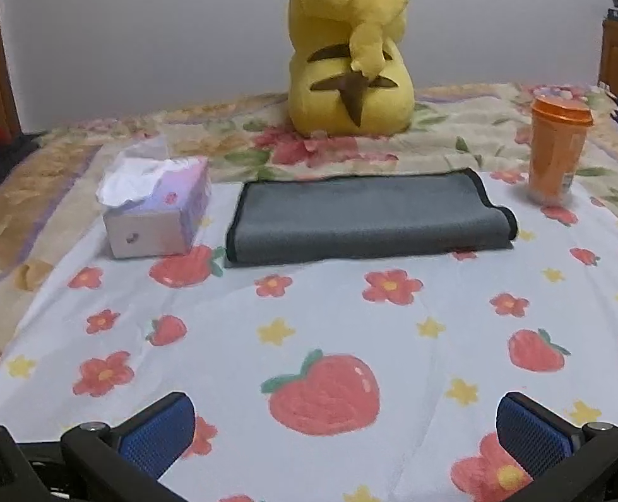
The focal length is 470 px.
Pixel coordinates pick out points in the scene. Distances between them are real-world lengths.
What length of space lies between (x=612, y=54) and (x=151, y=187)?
78.96 inches

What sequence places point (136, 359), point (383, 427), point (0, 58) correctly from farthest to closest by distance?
1. point (0, 58)
2. point (136, 359)
3. point (383, 427)

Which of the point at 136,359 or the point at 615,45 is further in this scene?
the point at 615,45

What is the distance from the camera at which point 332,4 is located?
0.717 metres

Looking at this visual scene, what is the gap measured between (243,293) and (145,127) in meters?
0.727

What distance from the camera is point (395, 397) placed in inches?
12.24

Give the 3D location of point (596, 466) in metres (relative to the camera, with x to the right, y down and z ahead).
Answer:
(0.054, 0.040, 0.069)

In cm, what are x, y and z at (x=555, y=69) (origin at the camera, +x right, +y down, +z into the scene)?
(105.5, -82.6, 175.0)

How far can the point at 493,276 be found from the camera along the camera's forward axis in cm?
42.8

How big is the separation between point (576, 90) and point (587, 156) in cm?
44.5

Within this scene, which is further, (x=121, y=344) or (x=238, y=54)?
(x=238, y=54)

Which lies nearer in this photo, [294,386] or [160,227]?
[294,386]

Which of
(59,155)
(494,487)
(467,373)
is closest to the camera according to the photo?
(494,487)

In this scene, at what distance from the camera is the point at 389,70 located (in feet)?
2.669

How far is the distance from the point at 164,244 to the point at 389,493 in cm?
34.9

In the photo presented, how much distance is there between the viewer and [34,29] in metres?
1.557

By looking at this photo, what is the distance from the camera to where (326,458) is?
0.271 m

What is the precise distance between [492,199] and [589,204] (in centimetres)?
14.4

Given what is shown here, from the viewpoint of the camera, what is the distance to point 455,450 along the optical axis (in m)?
0.267

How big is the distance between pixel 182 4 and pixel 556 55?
1.558 meters

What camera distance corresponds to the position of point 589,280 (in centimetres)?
41.1

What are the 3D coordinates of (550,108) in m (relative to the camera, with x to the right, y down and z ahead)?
(0.286, -0.179, 0.495)

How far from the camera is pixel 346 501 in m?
0.244
